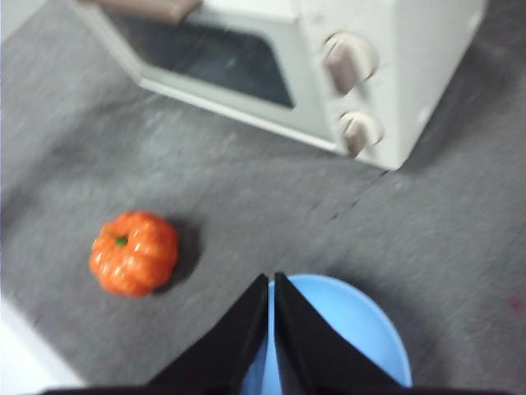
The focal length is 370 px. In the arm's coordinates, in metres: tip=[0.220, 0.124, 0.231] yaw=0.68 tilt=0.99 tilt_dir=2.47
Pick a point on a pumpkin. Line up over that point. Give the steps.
Pumpkin: pixel (133, 253)
Where the gripper would land: (354, 376)
Offset right in the picture ≈ -0.179 m
Offset up in the picture ≈ 0.100 m
Picture right, in the arm's axes = (cos(yaw), sin(yaw)) = (cos(0.68), sin(0.68)) = (0.778, 0.629)
Picture up, in the arm's axes = (-sin(yaw), cos(yaw)) = (-0.629, 0.778)
Move = offset right × picture right + offset up × picture up = -0.179 × (0.778, 0.629) + 0.100 × (-0.629, 0.778) = (-0.202, -0.035) m
Goal = tip + move = (0.220, 0.124) + (-0.202, -0.035) = (0.018, 0.089) m
Length of the move = √((-0.202)² + (-0.035)²) = 0.205 m
Lined up before moving (within 0.02 m)? 0.205 ≥ 0.02, so no
